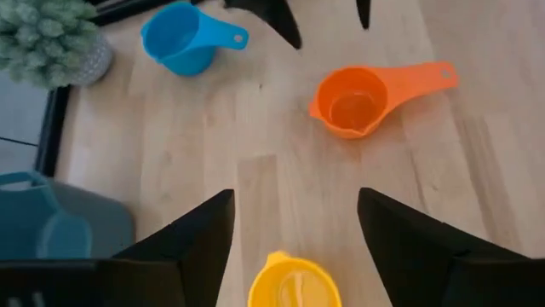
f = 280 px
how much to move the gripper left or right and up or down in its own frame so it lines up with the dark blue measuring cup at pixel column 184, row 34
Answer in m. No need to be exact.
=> left by 0.14 metres / up by 0.08 metres
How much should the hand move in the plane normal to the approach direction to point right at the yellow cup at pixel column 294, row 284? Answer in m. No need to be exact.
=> right by 0.01 metres / down by 0.15 metres
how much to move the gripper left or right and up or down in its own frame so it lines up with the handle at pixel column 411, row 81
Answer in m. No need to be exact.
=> right by 0.12 metres / up by 0.03 metres
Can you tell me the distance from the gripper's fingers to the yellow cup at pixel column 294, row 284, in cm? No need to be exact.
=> approx. 19 centimetres
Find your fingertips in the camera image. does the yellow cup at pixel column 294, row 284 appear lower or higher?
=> lower
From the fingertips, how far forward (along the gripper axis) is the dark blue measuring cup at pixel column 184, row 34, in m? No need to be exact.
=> approx. 0.32 metres
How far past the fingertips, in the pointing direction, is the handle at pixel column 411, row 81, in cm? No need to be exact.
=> approx. 17 centimetres
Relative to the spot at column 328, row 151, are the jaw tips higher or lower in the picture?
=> lower
